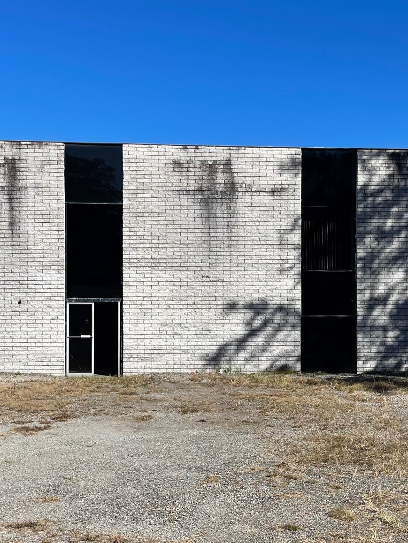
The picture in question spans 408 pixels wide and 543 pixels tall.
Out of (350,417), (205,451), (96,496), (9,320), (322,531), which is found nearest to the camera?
(322,531)

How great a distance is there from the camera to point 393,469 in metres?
6.92

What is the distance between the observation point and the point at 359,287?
18.3 meters

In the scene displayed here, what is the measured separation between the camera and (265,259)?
18.0 meters

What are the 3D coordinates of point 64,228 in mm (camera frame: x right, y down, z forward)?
(-4412, -1354, 17398)

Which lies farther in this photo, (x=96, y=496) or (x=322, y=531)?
(x=96, y=496)

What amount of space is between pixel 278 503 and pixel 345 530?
0.91 meters

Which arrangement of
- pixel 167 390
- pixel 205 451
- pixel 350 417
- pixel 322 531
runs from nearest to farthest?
pixel 322 531
pixel 205 451
pixel 350 417
pixel 167 390

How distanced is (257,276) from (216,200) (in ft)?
9.15

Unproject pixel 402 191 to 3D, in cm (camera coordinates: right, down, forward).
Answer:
(664, -265, 1867)

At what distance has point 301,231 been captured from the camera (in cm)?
1826

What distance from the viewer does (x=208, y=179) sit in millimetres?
17909

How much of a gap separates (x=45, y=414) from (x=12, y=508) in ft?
17.7

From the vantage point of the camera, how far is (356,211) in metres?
18.6

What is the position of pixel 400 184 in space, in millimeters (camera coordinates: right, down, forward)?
(6575, -2874, 18679)

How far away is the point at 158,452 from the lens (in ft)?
25.6

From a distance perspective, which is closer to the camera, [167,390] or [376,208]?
[167,390]

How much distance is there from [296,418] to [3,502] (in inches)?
248

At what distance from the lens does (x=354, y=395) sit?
43.4 ft

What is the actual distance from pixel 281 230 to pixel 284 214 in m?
0.54

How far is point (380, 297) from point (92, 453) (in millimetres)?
13100

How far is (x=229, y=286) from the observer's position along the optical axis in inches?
698
